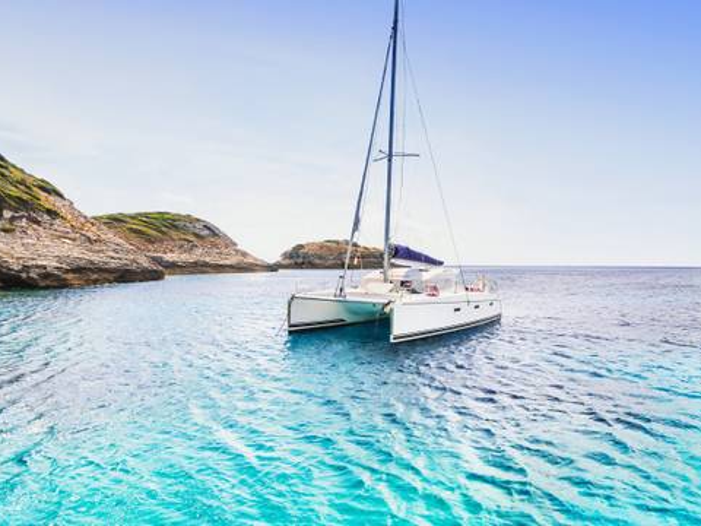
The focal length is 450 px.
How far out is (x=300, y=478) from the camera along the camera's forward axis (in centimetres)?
686

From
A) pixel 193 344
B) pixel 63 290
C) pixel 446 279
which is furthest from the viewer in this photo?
pixel 63 290

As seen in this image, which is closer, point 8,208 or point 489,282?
point 489,282

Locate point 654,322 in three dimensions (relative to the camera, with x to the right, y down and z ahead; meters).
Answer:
(17.18, 3.35, 25.51)

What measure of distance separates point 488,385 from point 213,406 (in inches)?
281

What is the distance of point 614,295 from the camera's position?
1799 inches

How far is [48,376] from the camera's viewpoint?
40.5ft

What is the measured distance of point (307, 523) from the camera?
5665 mm

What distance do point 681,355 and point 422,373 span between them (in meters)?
10.2

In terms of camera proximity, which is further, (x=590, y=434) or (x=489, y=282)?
(x=489, y=282)

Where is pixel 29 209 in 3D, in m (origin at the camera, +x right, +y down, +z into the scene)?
(-36.13, -5.98, 50.69)

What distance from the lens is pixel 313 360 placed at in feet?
49.3

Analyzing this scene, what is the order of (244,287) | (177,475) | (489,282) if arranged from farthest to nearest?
(244,287) > (489,282) > (177,475)

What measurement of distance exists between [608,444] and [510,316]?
20416 millimetres

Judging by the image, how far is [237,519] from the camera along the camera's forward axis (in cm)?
572

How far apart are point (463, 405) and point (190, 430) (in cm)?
599

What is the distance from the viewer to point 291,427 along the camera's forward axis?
9.03m

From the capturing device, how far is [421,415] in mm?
9769

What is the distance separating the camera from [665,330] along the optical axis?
2229 cm

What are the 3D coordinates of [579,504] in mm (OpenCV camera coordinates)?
(3076, 3256, 6079)

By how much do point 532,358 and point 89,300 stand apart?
30424 mm

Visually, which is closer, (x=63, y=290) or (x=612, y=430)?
(x=612, y=430)

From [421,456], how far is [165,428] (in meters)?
4.95
